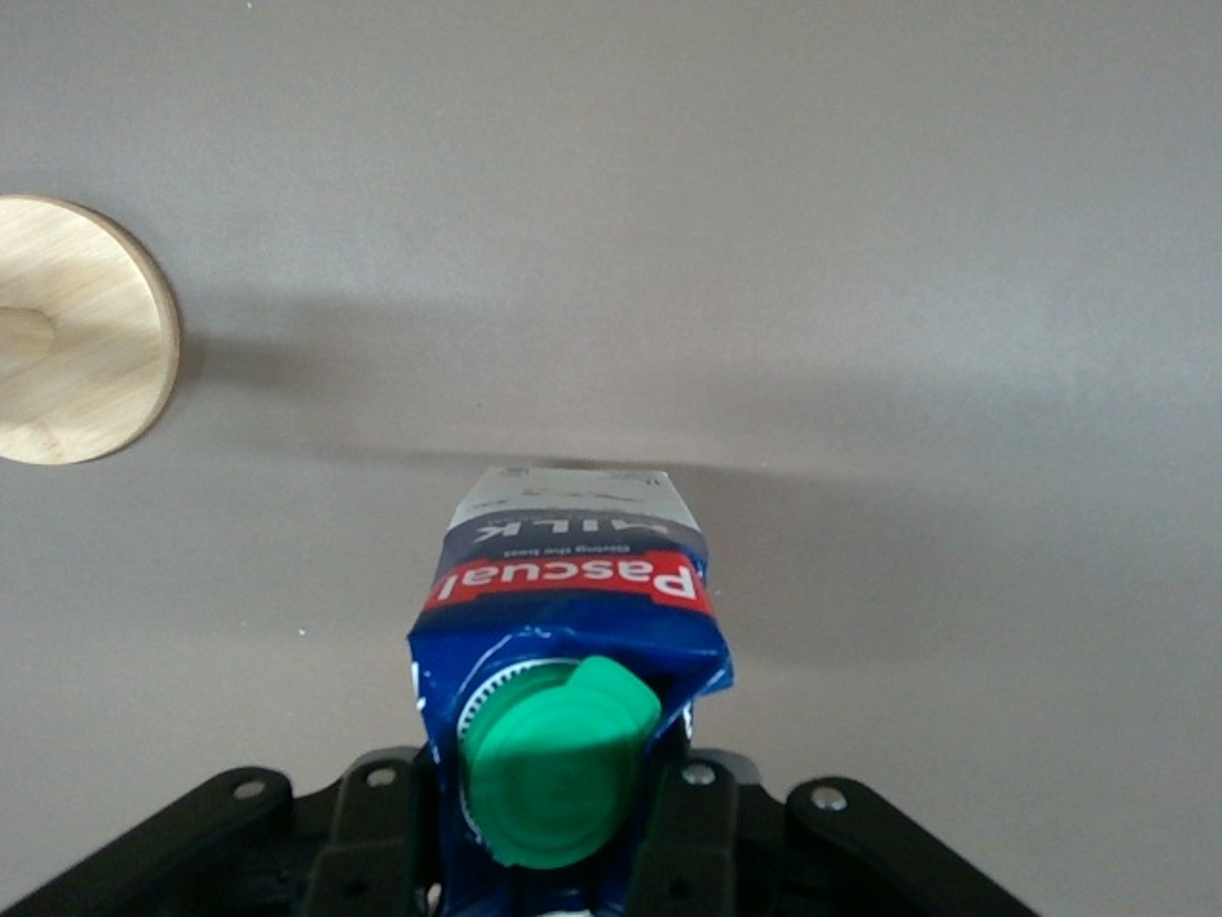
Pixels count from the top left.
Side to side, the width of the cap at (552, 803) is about 2.9 centimeters.
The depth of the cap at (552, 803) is 11.6 centimeters.
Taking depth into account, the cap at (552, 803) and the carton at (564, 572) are 4.8 centimeters apart.
